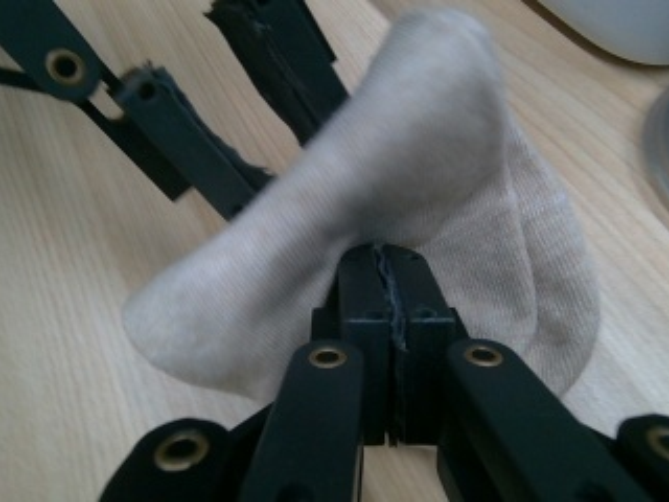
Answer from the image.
Point column 318, row 176 — depth (inches)? Number only.

3.2

More than 9 inches between the camera and point column 32, row 237? Answer yes or no.

no

Point column 145, row 216 — depth (inches)? Number only.

5.5

Who's farther from the camera here, point column 636, row 226 or point column 72, row 118?

point column 72, row 118

If I'm looking through this camera, how far away is point column 575, row 57 (inches)? Number only.

6.1

How far from the camera would you say point column 494, row 24 is (inches)? Number only.

6.4

Point column 636, row 226 and point column 32, row 237: distance (inches)? Number only.

7.1

